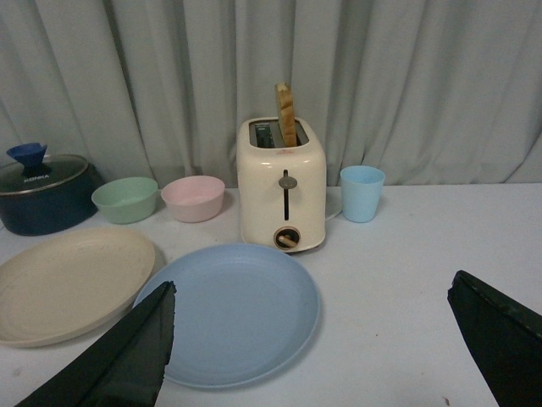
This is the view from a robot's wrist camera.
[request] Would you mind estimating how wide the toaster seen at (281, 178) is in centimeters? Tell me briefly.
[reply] Somewhere near 12.5 centimeters.
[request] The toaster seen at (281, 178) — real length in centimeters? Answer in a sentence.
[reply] It comes to about 18.1 centimeters.
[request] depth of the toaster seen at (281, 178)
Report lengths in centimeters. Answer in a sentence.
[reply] It's about 44.5 centimeters away.
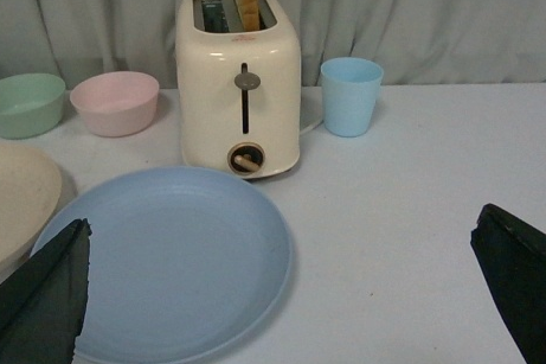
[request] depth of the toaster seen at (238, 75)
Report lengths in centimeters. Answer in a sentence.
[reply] It's about 44.4 centimeters away.
